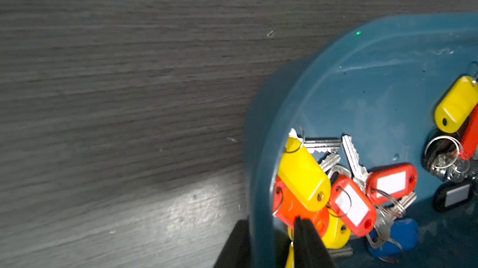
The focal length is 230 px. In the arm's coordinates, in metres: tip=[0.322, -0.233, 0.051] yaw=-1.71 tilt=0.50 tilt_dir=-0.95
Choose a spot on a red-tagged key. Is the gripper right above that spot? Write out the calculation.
Red-tagged key: pixel (350, 203)
Going straight down, the gripper lands at: (244, 195)
Gap right in the picture ≈ 0.056 m
Gap up in the picture ≈ -0.006 m
Picture right, in the arm's axes = (cos(yaw), sin(yaw)) = (cos(-1.71), sin(-1.71)) = (-0.139, -0.990)
Picture up, in the arm's axes = (-sin(yaw), cos(yaw)) = (0.990, -0.139)
Move = gap right × picture right + gap up × picture up = 0.056 × (-0.139, -0.990) + (-0.006) × (0.990, -0.139) = (-0.014, -0.055) m
Goal = tip + move = (0.322, -0.233) + (-0.014, -0.055) = (0.308, -0.288) m
Distance to move = √((-0.014)² + (-0.055)²) = 0.057 m
Lined up (within 0.02 m)? 0.057 ≥ 0.02, so no
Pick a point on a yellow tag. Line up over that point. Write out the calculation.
Yellow tag: pixel (453, 109)
Going straight down, the gripper lands at: (244, 195)
Gap right in the picture ≈ 0.143 m
Gap up in the picture ≈ 0.040 m
Picture right, in the arm's axes = (cos(yaw), sin(yaw)) = (cos(-1.71), sin(-1.71)) = (-0.139, -0.990)
Picture up, in the arm's axes = (-sin(yaw), cos(yaw)) = (0.990, -0.139)
Move = gap right × picture right + gap up × picture up = 0.143 × (-0.139, -0.990) + 0.040 × (0.990, -0.139) = (0.020, -0.147) m
Goal = tip + move = (0.322, -0.233) + (0.020, -0.147) = (0.342, -0.380) m
Distance to move = √(0.020² + (-0.147)²) = 0.148 m
Lined up to begin with (within 0.02 m)? 0.148 ≥ 0.02, so no
